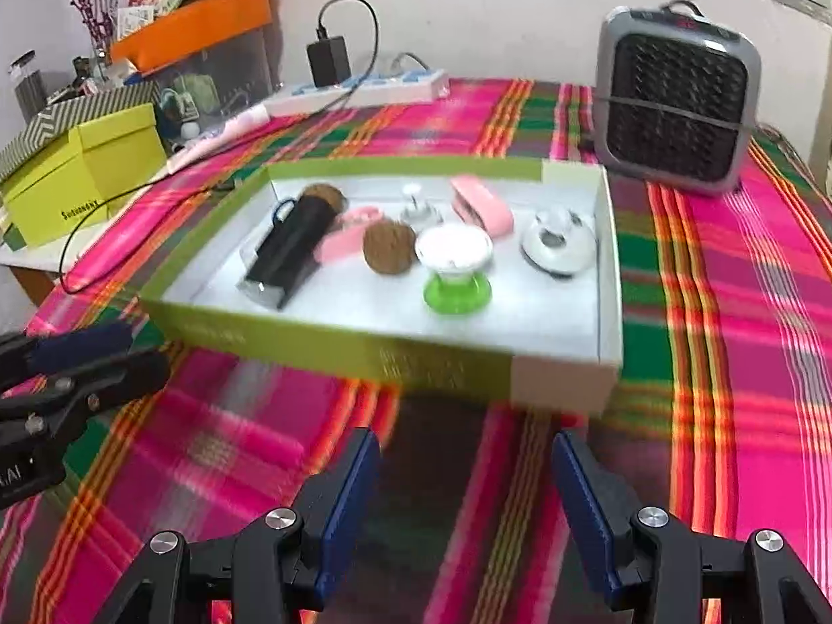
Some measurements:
Question: Where, right or left, would the white round gadget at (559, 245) be in a left-right mirrored copy of the picture?
Answer: Left

Question: Would the grey fan heater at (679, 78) have to move leftward in the picture to reach its centre?
Answer: Yes

Question: Which has less clearance from the photo's bottom edge, the white round gadget or the grey fan heater?
Answer: The white round gadget

